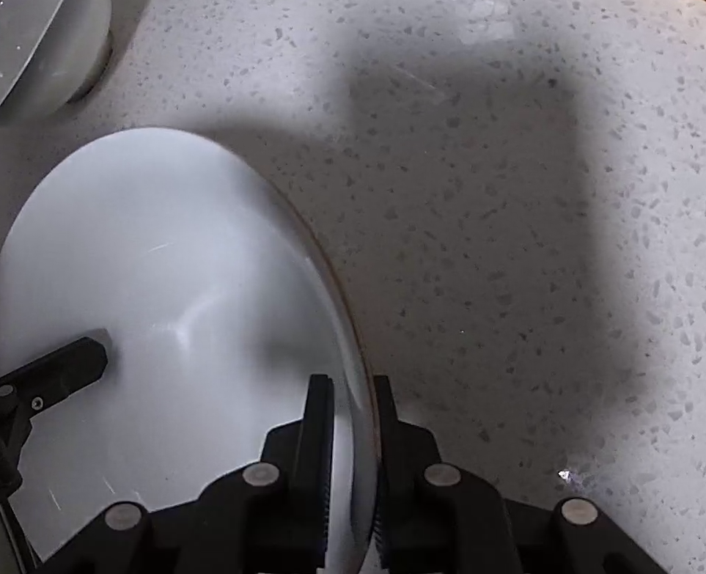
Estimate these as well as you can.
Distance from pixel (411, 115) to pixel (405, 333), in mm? roughly 69 millimeters
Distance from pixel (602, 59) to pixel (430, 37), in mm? roughly 60 millimeters
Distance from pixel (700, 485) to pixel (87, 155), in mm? roughly 210 millimeters
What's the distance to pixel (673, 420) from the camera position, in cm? roughly 10.3 centimeters
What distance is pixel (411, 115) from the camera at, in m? roughly 0.137 meters
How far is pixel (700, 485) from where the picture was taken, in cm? roughly 9.6 centimeters
